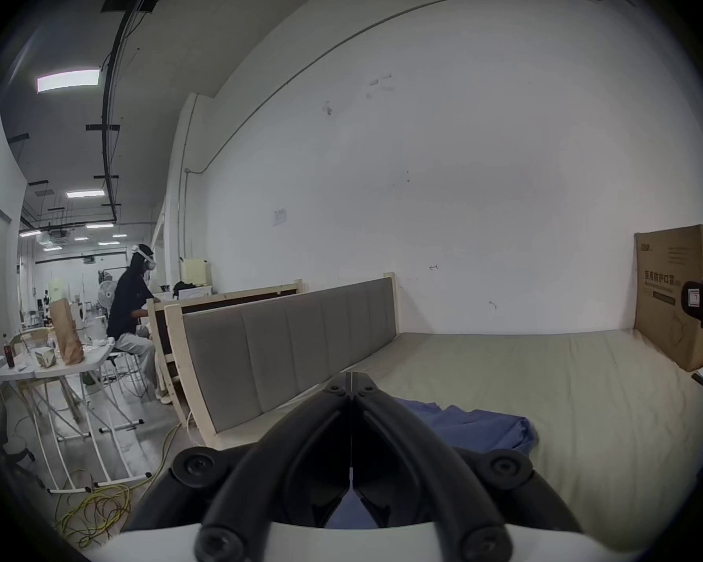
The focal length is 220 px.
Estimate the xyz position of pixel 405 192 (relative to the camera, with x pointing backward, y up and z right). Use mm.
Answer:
(-1301, 555, 334)

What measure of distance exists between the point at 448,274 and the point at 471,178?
0.566 meters

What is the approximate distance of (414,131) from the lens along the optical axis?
119.6 cm

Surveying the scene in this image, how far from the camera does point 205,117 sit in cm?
331.2

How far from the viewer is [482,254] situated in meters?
1.076

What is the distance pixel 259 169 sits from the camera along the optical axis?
2.231m

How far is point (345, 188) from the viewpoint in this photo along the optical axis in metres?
1.559

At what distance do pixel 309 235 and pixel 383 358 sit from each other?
1213mm

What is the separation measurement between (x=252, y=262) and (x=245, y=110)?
2308mm

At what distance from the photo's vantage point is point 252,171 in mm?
2315

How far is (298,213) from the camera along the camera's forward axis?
187.8 cm

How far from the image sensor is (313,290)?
6.087 ft

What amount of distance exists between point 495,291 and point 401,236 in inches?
25.38

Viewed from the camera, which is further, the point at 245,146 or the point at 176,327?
the point at 245,146

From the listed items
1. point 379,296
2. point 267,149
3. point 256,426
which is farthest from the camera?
point 267,149

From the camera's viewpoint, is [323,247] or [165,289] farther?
[165,289]

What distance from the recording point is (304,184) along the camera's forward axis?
180.8 centimetres

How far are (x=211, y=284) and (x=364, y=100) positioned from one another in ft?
11.506

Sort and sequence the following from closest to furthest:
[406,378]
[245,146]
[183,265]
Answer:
1. [406,378]
2. [245,146]
3. [183,265]

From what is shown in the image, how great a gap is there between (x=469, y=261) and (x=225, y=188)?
129.08 inches

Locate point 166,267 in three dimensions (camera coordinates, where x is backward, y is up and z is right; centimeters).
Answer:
(-332.8, 24.2, -353.4)

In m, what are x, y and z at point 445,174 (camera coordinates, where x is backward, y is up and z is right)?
(-1.135, 0.621, 0.546)
